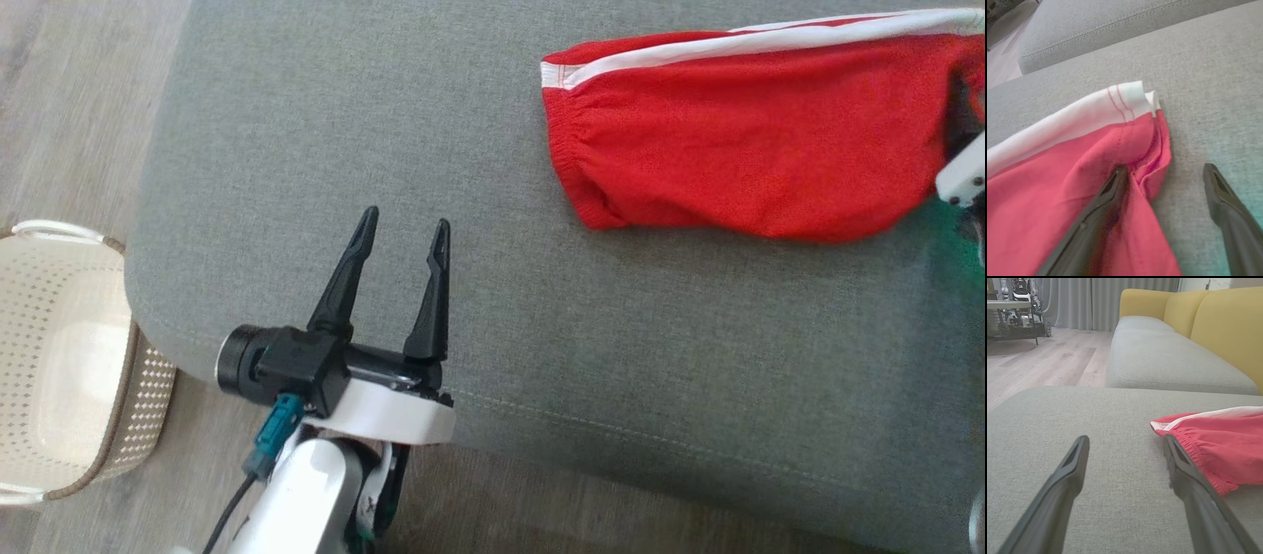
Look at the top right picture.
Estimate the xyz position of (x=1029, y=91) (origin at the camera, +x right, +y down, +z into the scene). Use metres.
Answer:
(-0.120, -0.059, 0.274)

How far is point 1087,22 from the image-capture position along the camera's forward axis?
39.9cm

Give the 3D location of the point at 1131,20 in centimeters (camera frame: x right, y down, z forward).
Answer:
(1.3, -20.9, 35.6)

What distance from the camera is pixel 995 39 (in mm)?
2419

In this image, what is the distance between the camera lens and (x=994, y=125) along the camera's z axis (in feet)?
0.859

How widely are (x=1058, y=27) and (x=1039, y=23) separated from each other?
7.4cm

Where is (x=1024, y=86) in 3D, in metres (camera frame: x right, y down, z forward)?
(-0.134, -0.069, 0.290)

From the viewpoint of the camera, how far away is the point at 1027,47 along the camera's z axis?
462 mm

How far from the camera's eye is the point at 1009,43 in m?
2.041

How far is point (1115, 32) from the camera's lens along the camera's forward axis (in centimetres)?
37.5

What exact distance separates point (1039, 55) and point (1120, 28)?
19.6 cm

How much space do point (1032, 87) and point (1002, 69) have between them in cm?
174.0

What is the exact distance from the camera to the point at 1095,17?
0.389 m

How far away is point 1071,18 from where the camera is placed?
430mm

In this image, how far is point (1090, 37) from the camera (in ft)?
1.303

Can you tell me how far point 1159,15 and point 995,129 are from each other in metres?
0.304
